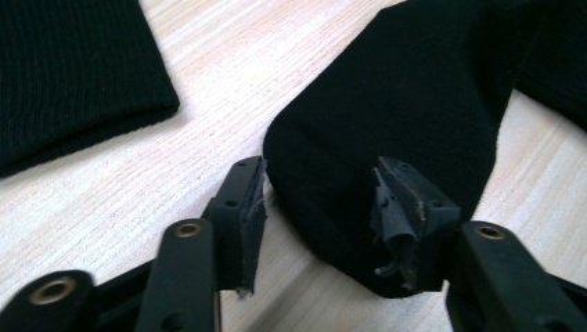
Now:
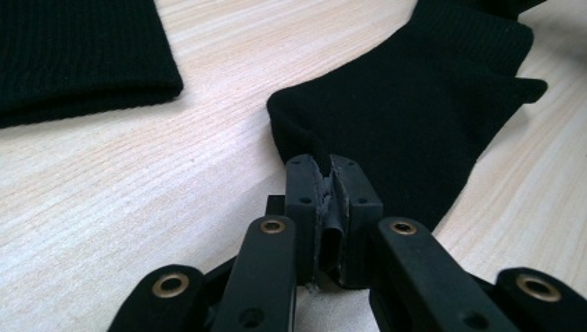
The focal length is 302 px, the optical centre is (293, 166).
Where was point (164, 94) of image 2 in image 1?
[162, 113]
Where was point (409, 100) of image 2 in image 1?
[422, 75]
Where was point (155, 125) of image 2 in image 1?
[159, 145]
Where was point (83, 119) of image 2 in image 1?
[92, 150]
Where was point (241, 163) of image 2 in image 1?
hidden
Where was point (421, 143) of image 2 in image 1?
[436, 125]
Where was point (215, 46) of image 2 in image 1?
[208, 45]
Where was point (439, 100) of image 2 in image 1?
[457, 69]
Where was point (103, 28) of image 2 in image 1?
[93, 48]
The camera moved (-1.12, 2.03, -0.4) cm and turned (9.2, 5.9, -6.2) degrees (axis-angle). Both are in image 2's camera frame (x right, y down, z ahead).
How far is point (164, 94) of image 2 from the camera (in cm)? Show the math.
In image 1: (162, 113)
Lens distortion: small
Without the rotation = (162, 113) rotated by (-9.2, -5.9, 6.2) degrees = (130, 145)
Disparity in y = 145 - 94 = 51 px
Pixels from centre = 145 - 166 = -21 px
Depth = (focal length * move down - pixels from centre * move ahead) / disparity = (302 * 2.03 - (-21) * (-0.4)) / 51 = (613.06 - 8.4) / 51 = 604.66 / 51 = 11.9 cm
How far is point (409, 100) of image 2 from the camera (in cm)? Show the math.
In image 1: (422, 75)
Lens distortion: small
Without the rotation = (422, 75) rotated by (-9.2, -5.9, 6.2) degrees = (389, 140)
Disparity in y = 140 - 100 = 40 px
Pixels from centre = 140 - 166 = -26 px
Depth = (focal length * move down - pixels from centre * move ahead) / disparity = (302 * 2.03 - (-26) * (-0.4)) / 40 = (613.06 - 10.4) / 40 = 602.66 / 40 = 15.1 cm
